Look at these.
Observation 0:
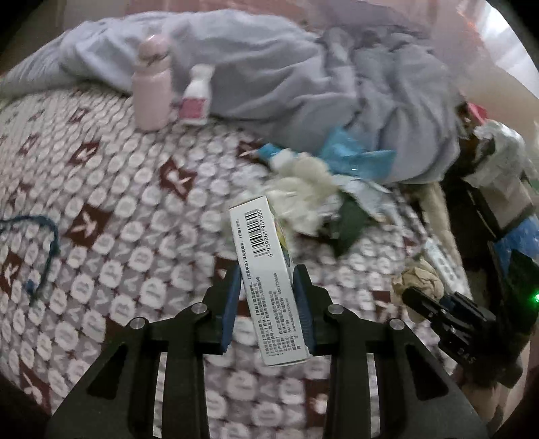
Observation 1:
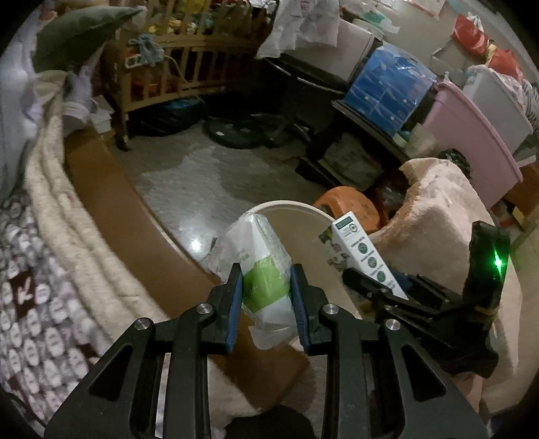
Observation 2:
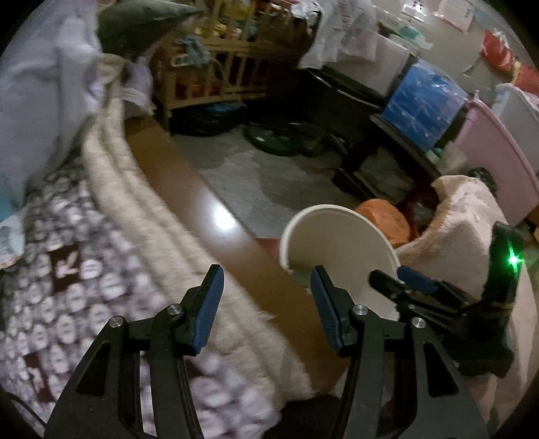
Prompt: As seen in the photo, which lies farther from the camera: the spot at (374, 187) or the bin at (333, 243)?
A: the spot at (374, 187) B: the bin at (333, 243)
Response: A: the spot at (374, 187)

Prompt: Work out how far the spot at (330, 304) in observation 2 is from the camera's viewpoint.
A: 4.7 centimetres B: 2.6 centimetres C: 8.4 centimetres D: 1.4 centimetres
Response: C: 8.4 centimetres

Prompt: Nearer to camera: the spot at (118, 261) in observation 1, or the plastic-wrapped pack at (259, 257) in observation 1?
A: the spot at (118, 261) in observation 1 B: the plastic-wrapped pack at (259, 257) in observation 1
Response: B: the plastic-wrapped pack at (259, 257) in observation 1

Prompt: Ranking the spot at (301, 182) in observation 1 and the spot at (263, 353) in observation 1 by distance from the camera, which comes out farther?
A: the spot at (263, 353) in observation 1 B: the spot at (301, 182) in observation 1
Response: B: the spot at (301, 182) in observation 1

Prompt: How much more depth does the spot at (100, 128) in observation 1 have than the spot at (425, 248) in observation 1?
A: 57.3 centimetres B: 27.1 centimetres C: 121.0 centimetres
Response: B: 27.1 centimetres

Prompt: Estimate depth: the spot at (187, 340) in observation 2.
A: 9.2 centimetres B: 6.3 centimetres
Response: B: 6.3 centimetres

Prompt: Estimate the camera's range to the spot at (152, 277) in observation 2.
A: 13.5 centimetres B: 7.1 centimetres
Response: A: 13.5 centimetres

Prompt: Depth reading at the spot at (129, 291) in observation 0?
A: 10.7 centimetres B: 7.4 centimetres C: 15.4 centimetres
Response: C: 15.4 centimetres

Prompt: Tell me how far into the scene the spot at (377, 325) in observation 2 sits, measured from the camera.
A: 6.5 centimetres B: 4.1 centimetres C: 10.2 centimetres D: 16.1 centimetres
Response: A: 6.5 centimetres

